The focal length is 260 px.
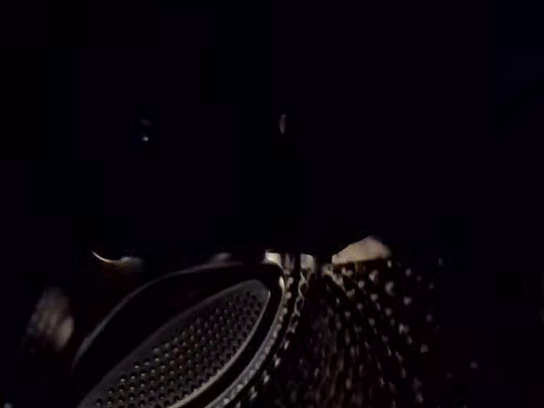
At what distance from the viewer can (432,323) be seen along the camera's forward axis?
64mm

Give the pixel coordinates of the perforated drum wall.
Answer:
(182, 341)

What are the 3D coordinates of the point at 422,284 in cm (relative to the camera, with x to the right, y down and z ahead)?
(4.1, 2.2, 7.0)

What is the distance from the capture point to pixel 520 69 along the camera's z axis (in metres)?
0.058

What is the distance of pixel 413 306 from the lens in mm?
69

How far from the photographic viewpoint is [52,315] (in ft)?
0.560

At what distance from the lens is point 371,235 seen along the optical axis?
9.5 cm

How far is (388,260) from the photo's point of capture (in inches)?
6.05

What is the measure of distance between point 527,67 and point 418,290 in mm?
58

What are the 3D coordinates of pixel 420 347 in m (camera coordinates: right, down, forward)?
(0.037, 0.036, 0.064)

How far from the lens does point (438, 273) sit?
0.225 ft

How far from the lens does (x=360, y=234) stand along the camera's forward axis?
17.1 cm
